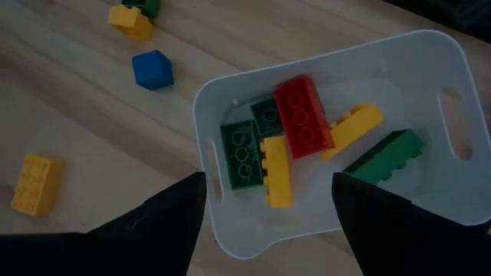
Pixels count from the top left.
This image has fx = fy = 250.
1. Cutting a strip off one side of this photo to lose the yellow block at <362, 119> but keep the green brick at <239, 133>, which side should I cut, right or left?
A) left
B) right
B)
2. Which half of the photo would a careless crop have to discard to lose the yellow block at <362, 119>, right or left?
A) left
B) right
B)
